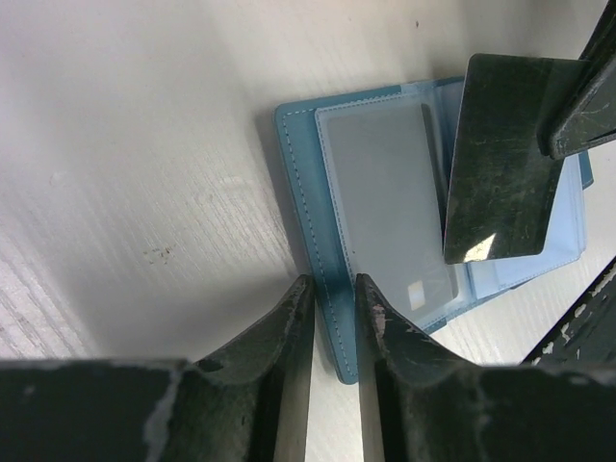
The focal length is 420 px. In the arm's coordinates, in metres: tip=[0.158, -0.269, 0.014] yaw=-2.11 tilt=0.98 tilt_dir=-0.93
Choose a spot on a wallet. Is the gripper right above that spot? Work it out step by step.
Wallet: at (365, 140)
Going straight down, the gripper lands at: (330, 283)
Error right in the picture ≈ 0.015 m
Error up in the picture ≈ 0.053 m
Picture right, in the arm's axes = (cos(yaw), sin(yaw)) = (cos(-2.11), sin(-2.11)) = (-0.513, -0.858)
Picture up, in the arm's axes = (-sin(yaw), cos(yaw)) = (0.858, -0.513)
Move = error right * picture right + error up * picture up = 0.015 * (-0.513, -0.858) + 0.053 * (0.858, -0.513) = (0.038, -0.040) m
Target = tip + move = (0.158, -0.269) + (0.038, -0.040) = (0.196, -0.309) m
Length of the move = sqrt(0.038^2 + (-0.040)^2) = 0.055 m
Lined up (within 0.02 m)? 0.055 >= 0.02, so no
